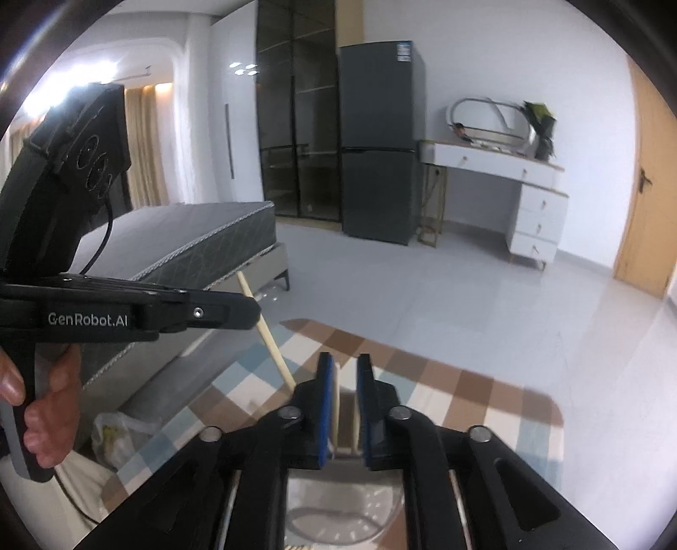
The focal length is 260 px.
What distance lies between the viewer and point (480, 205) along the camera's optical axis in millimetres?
1783

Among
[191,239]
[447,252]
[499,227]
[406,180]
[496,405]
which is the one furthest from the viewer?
[499,227]

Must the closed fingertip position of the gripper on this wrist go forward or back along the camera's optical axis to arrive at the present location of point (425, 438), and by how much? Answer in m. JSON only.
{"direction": "back", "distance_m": 0.064}

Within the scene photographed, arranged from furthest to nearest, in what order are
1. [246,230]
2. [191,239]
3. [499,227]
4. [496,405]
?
[499,227]
[246,230]
[191,239]
[496,405]

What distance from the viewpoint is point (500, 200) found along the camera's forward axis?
1.68 m

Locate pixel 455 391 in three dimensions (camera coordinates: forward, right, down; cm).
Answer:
(36.8, 17.6, 15.7)

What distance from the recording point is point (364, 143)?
1433 millimetres

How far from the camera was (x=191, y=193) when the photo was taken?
7.268 feet

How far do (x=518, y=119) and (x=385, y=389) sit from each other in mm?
2103

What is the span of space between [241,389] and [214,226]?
2.266 feet

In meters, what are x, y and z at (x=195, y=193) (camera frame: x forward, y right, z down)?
(2.171, -1.502, -1.006)

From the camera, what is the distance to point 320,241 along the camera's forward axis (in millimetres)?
1797

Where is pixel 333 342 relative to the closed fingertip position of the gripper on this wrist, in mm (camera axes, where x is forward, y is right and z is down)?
(348, -22, 55)

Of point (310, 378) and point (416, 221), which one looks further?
point (416, 221)

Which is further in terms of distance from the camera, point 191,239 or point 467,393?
point 191,239

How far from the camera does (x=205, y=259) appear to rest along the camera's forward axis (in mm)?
797

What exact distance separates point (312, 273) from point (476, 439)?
4.550 ft

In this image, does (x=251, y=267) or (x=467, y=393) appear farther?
(x=251, y=267)

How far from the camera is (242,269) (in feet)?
3.14

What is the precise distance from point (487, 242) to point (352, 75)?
154.7cm

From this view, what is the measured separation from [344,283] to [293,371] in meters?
0.93

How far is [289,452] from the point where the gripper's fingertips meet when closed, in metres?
0.07

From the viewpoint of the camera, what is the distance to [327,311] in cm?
113.1

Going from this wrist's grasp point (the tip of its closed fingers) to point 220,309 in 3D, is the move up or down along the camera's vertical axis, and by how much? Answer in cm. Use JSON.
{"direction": "up", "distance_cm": 2.8}

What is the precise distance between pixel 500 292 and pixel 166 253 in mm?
1509

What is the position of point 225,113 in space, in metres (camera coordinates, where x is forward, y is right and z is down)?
(1.817, -1.116, -1.682)

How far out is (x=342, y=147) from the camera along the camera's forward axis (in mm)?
1506
